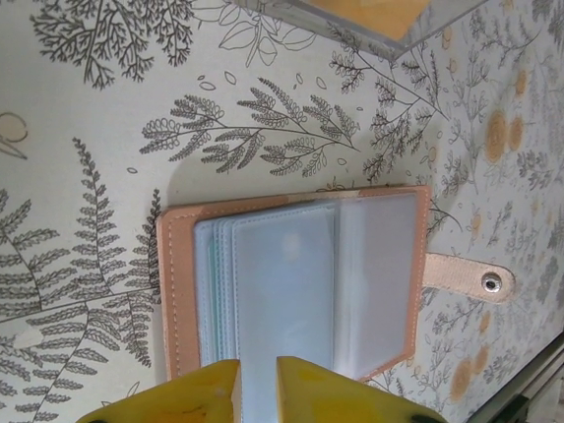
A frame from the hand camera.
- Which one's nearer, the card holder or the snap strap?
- The card holder
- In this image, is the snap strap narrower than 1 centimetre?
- Nope
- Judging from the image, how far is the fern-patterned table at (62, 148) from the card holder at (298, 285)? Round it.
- 10 centimetres
